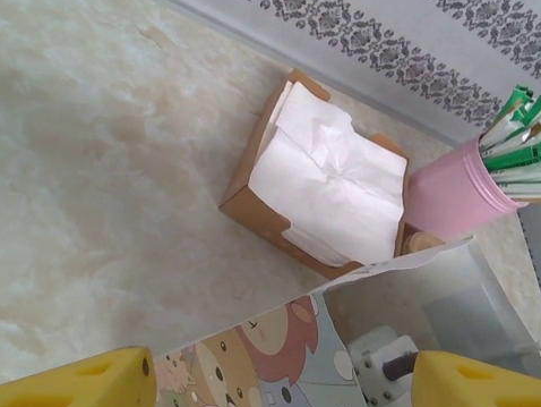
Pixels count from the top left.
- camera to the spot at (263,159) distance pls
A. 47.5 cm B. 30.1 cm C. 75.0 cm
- A.
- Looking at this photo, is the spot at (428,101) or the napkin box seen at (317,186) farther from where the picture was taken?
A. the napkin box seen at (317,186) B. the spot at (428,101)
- B.
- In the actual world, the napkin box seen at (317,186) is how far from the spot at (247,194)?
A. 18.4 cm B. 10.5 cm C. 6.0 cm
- B.
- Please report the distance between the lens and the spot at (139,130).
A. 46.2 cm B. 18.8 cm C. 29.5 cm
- A.
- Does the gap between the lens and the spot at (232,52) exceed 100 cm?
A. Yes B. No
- B.
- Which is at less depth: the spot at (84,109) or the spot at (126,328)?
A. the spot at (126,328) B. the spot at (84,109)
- A.
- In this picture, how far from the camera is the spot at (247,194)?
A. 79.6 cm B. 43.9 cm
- B.
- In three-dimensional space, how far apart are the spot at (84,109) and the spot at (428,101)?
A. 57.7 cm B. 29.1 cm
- A.
